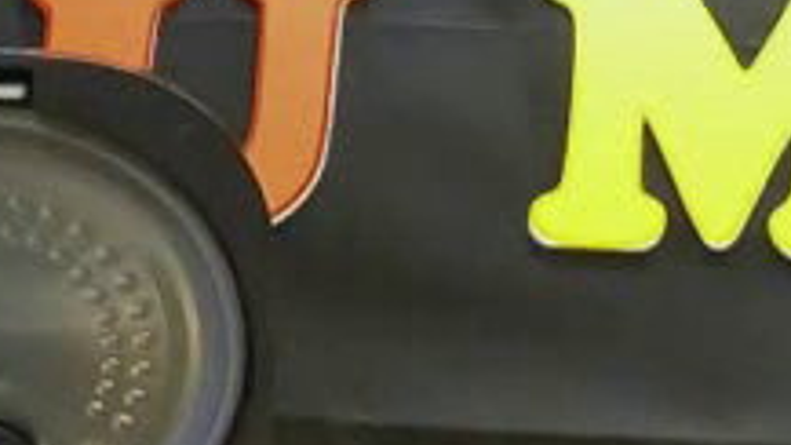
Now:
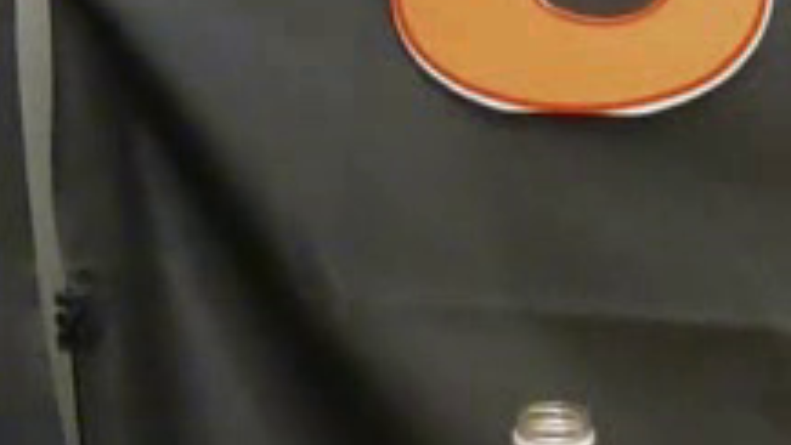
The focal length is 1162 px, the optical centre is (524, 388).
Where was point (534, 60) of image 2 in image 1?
hidden
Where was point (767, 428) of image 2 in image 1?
out of view
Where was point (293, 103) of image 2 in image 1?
out of view
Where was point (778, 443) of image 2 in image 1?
out of view
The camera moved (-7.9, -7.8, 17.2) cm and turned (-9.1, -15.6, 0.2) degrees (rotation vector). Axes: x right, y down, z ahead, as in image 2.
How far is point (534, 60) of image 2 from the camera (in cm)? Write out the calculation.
Same point in image 1: hidden, so can't triangulate
Depth by eye ≈ 73.2 cm
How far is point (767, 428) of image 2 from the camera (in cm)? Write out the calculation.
Same point in image 1: out of view, so can't triangulate
Depth by eye ≈ 74.5 cm
